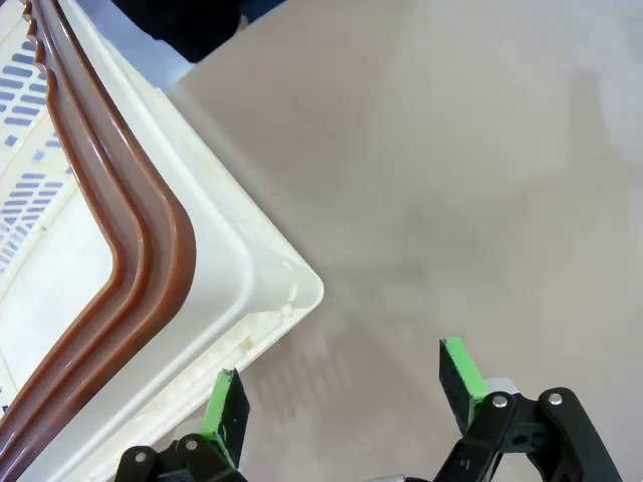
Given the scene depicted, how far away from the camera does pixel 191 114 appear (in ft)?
0.885

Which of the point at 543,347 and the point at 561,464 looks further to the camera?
the point at 543,347

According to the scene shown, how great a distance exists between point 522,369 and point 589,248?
0.330 feet

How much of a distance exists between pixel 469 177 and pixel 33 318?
1.421 ft

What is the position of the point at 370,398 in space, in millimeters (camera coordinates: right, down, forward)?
(27, 90, 225)

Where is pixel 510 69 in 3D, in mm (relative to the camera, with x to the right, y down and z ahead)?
(147, -154, 239)

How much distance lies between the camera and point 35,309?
293 millimetres

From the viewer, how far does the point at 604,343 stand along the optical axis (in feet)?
0.672

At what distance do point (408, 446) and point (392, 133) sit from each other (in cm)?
22.0

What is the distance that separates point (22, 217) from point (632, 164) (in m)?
0.557

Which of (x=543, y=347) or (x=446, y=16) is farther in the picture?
(x=446, y=16)

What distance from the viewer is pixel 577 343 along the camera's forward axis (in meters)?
0.209

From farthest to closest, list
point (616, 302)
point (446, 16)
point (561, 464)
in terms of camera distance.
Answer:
point (446, 16) → point (616, 302) → point (561, 464)

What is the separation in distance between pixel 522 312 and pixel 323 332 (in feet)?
0.445

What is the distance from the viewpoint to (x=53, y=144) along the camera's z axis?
239 millimetres

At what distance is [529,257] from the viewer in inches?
8.75

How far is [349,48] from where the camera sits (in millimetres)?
260

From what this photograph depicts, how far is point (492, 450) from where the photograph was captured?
7.5 cm

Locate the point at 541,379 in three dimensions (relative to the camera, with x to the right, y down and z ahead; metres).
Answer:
(0.144, 0.081, 0.209)

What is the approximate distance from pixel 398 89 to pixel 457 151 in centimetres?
6.5

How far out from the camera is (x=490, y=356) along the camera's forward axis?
0.709 ft

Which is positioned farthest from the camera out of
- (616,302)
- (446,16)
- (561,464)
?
(446,16)

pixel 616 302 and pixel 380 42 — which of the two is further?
pixel 380 42
